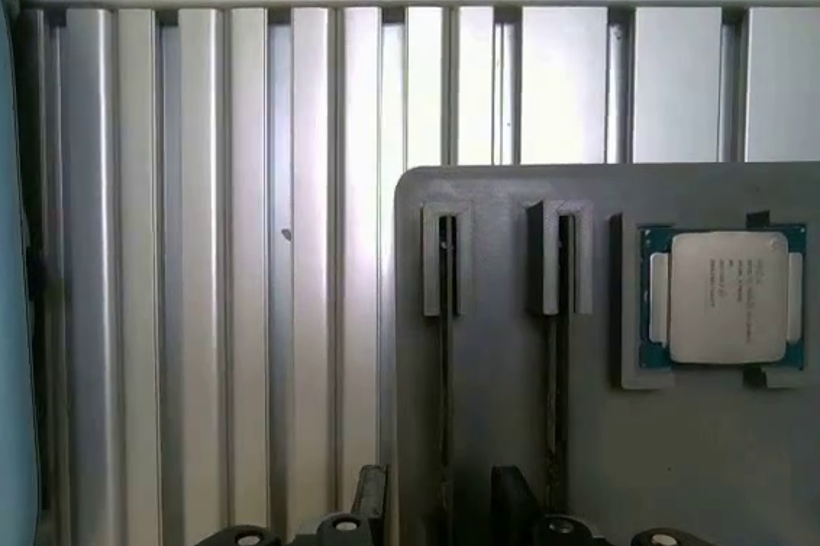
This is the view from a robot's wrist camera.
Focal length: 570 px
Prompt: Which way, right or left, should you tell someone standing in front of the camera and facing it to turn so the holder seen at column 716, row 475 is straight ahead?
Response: Left.

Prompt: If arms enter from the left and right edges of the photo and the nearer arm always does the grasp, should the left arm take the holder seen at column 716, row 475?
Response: No.

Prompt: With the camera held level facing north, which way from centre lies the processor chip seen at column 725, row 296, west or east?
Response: East.

